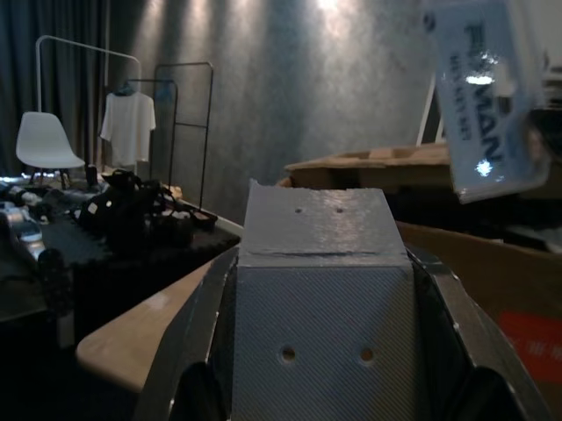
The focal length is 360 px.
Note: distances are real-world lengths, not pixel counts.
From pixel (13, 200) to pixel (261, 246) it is 145.0 cm.
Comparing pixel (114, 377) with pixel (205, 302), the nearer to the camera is pixel (205, 302).
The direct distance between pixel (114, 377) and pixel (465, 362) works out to 42.1 cm.
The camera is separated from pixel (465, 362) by 6.4 cm.
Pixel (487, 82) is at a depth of 22.2 cm.
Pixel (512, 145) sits 21.9 cm from the camera.
